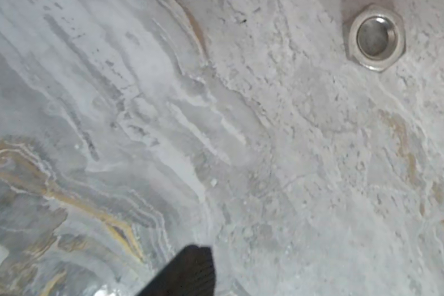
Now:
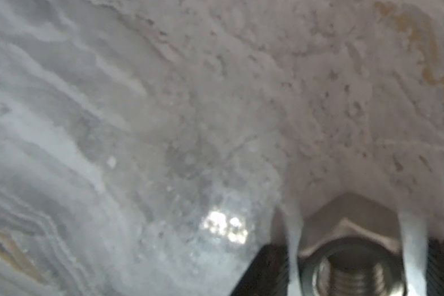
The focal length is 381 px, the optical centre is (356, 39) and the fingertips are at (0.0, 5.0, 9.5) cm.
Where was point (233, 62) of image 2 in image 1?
[299, 131]
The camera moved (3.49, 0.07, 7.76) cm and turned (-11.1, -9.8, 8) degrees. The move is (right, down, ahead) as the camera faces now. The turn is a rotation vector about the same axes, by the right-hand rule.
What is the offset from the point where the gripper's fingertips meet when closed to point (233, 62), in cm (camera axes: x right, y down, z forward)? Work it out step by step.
Same point in image 1: (299, 131)
Lens distortion: small
With the camera's turn undone = (299, 131) rotated by (11.1, 9.8, -8) degrees = (373, 57)
Shift in x = 373 - 233 = 140 px
Pixels from centre = 373 - 356 = 17 px
Depth = (focal length * move right - pixels from centre * move ahead) / shift = (381 * 3.49 - 17 * 7.76) / 140 = (1329.69 - 131.92) / 140 = 1197.77 / 140 = 8.6 cm
Right of the camera = (x - centre x) * depth / focal length = (233 - 356) * 8.6 / 381 = -2.8 cm
Down from the camera = (y - centre y) * depth / focal length = (62 - 39) * 8.6 / 381 = 0.5 cm
From the fingertips = (right, down, depth) - fingertips = (-2.8, 0.5, 8.6) - (0.0, 5.0, 9.5) = (-2.8, -4.5, -0.9) cm
Between the fingers? no
